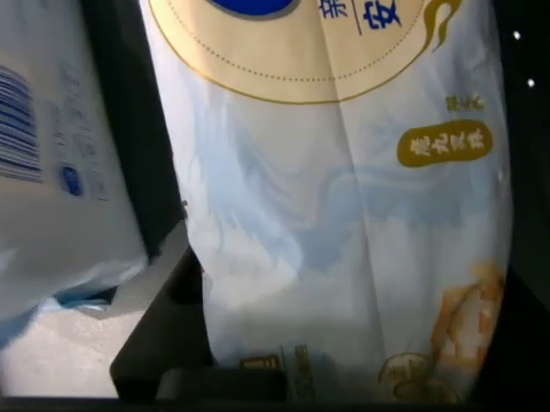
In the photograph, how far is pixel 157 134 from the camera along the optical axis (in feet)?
0.616

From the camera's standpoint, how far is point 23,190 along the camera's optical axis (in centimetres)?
9.9

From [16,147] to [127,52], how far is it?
4.30 inches

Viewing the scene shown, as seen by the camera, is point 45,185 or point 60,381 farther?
point 60,381

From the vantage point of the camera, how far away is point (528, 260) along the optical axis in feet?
0.657

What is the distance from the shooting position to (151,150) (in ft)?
0.614

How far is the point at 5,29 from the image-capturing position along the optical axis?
0.105 metres

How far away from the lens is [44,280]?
104mm

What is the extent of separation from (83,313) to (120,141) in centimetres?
8.1

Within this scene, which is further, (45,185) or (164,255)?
(164,255)

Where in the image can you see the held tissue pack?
(337, 229)

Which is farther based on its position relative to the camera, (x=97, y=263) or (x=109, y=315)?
(x=109, y=315)

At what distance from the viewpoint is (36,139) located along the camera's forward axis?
10.8cm

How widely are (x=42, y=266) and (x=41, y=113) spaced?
0.044 metres

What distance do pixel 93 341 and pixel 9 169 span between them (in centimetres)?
10.7

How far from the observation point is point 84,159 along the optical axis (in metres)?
0.132

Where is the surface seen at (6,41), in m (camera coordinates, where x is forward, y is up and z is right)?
(0.105, 0.044, -0.071)

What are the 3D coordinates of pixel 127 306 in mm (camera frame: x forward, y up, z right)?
(177, -46, -67)
